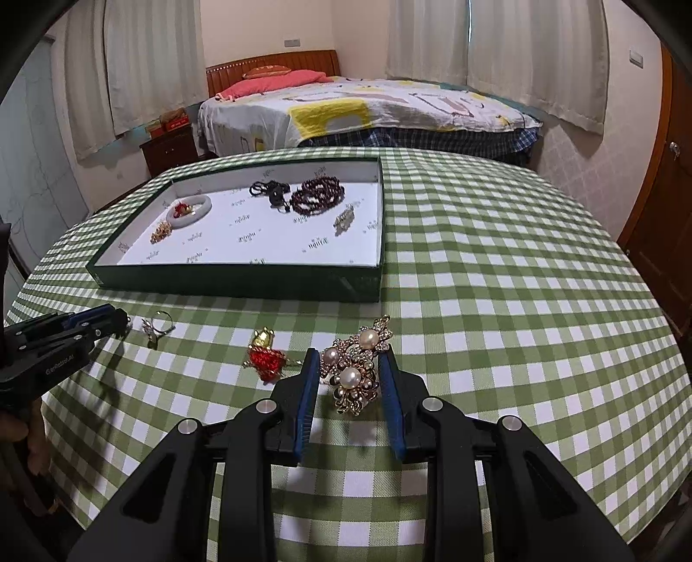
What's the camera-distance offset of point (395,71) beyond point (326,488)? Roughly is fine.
Estimated 1487 mm.
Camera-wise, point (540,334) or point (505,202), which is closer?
Point (540,334).
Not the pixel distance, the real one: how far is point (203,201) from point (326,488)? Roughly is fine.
367 mm or so.
